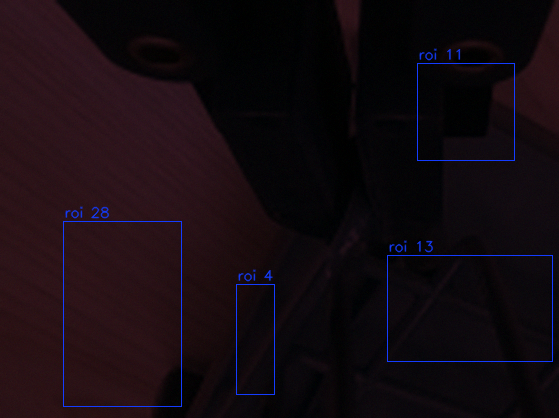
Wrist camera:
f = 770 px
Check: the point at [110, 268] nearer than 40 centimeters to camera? Yes.
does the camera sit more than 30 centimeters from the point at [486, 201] No.
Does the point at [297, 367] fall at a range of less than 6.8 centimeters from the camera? No.
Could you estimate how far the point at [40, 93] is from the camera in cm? 15.2 centimeters.
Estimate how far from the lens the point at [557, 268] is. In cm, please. 14.1 centimeters.
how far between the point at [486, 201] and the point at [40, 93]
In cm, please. 8.5 centimeters.
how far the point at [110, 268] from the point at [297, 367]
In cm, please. 5.0 centimeters.
